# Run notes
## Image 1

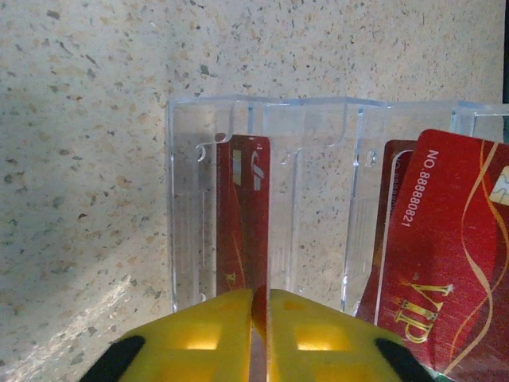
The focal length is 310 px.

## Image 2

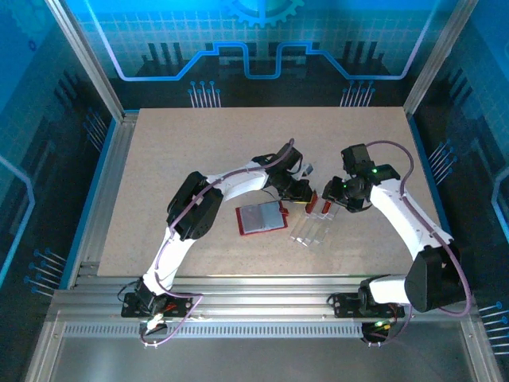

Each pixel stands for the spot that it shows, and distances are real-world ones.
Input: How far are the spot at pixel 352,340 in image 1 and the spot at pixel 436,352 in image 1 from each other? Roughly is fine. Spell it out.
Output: Seven centimetres.
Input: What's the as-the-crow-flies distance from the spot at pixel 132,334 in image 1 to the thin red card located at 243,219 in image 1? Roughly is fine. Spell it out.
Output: Five centimetres.
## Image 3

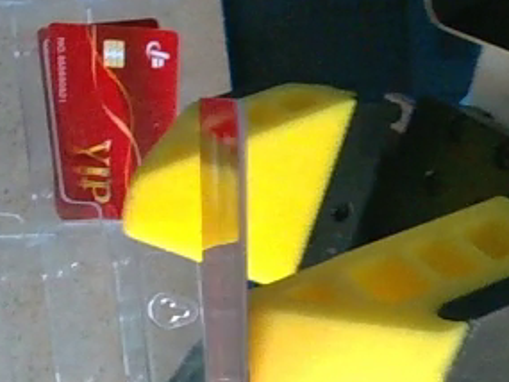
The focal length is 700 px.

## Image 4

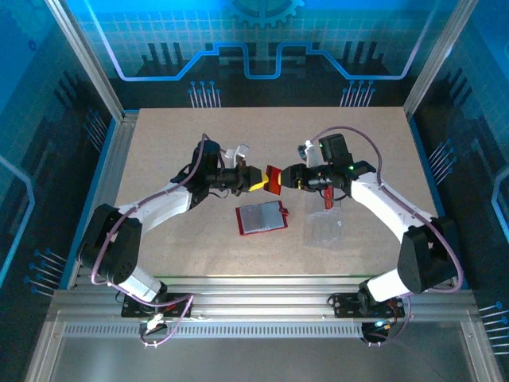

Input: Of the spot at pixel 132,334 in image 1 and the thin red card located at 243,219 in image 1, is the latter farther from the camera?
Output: Yes.
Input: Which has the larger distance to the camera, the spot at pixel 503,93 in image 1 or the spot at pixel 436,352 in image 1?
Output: The spot at pixel 503,93 in image 1.
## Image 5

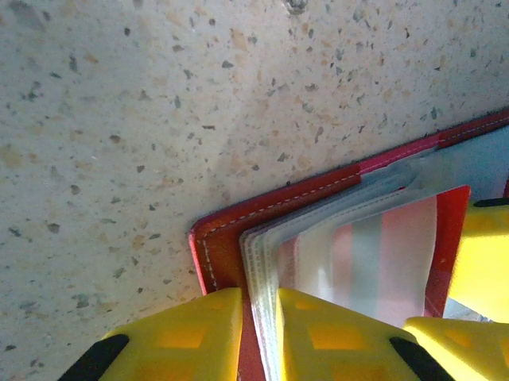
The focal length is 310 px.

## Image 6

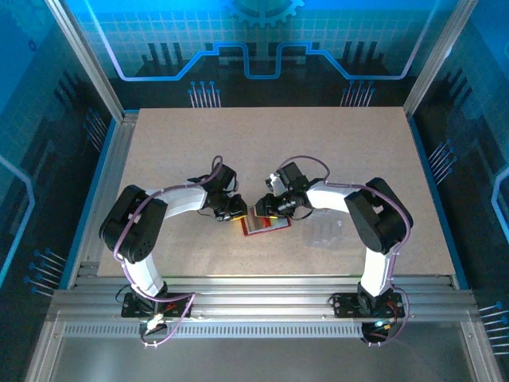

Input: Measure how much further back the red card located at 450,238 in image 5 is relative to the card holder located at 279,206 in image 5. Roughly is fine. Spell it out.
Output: Two centimetres.
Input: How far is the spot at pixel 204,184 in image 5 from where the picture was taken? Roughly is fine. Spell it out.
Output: Eight centimetres.
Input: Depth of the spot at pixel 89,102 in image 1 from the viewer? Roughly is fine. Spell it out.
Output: Nine centimetres.
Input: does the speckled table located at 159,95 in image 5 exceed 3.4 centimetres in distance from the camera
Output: Yes.
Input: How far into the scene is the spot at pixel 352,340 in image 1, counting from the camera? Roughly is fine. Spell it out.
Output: Six centimetres.
